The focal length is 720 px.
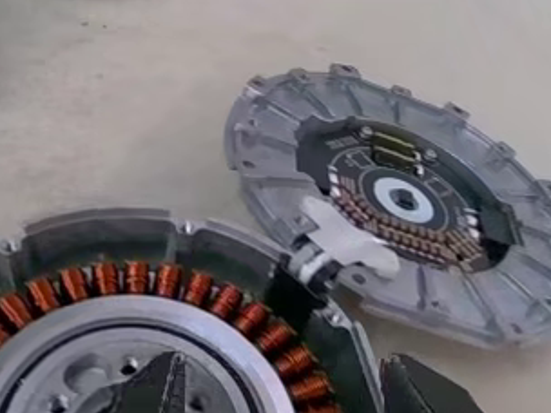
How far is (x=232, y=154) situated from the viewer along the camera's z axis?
152 mm

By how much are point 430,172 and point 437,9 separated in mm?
83

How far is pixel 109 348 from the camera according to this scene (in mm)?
117

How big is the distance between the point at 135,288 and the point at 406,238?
61 mm

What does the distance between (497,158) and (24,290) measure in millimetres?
124

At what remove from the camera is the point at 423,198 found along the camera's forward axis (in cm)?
17.3

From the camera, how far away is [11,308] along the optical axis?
0.12m

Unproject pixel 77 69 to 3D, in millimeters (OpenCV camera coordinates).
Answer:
(-54, -37, 194)

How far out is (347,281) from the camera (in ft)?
0.43

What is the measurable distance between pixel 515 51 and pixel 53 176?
0.15 m

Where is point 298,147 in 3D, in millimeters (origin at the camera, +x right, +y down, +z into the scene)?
(5, -13, 167)

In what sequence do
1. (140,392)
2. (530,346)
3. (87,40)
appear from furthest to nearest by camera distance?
(87,40)
(530,346)
(140,392)

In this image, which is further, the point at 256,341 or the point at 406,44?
the point at 406,44

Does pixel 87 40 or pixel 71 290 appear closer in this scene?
pixel 71 290

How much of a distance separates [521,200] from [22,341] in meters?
0.12

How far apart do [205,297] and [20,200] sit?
0.187 ft

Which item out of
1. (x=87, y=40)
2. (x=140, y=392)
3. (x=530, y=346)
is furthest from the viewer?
(x=87, y=40)

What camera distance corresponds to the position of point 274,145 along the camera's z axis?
0.519 feet

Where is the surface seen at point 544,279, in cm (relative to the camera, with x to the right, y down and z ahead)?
(5.7, 1.6, 15.8)

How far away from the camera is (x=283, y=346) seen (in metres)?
0.13

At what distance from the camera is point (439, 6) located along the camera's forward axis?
0.802ft

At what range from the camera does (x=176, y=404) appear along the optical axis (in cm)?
8.2

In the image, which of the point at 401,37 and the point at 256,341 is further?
the point at 401,37
